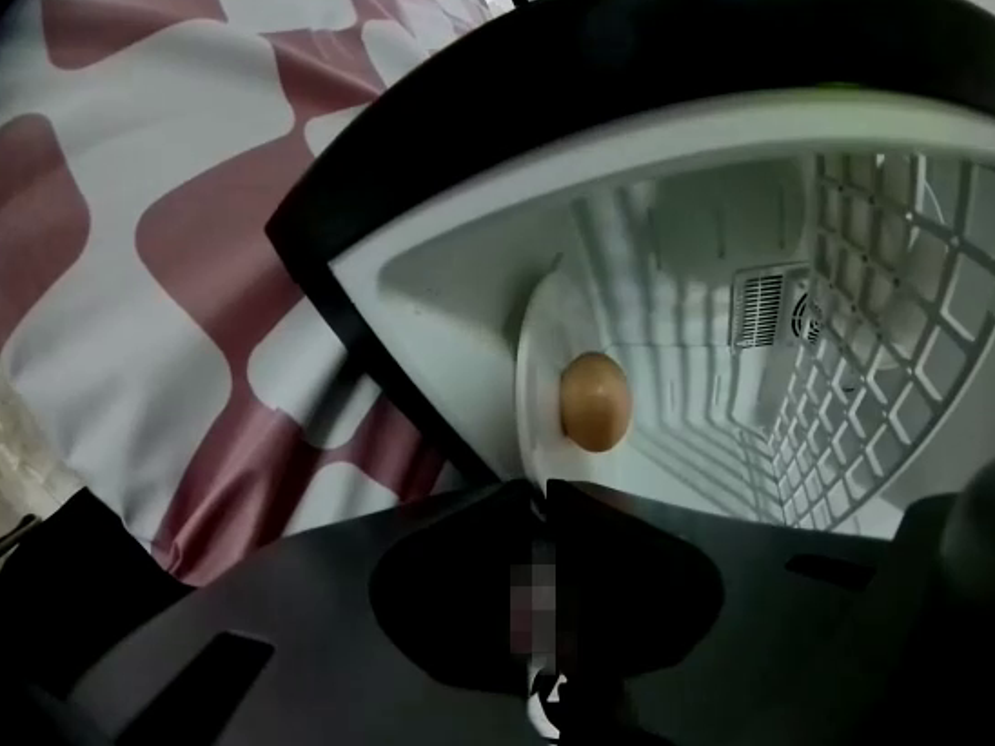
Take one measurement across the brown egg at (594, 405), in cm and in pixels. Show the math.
True size ≈ 5.3 cm
Edges: (594, 353), (594, 452)
Size in pixels = 452 - 353 = 99 px
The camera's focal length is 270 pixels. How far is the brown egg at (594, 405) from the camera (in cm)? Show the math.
Distance from the camera = focal length · true size / size in pixels = 270 · 5.3 / 99 = 14.5 cm
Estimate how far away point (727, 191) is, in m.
0.178
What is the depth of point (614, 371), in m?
0.140
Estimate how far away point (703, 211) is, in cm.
19.5
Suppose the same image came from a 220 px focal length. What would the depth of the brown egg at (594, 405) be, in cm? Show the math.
Distance from the camera = focal length · true size / size in pixels = 220 · 5.3 / 99 = 11.8 cm
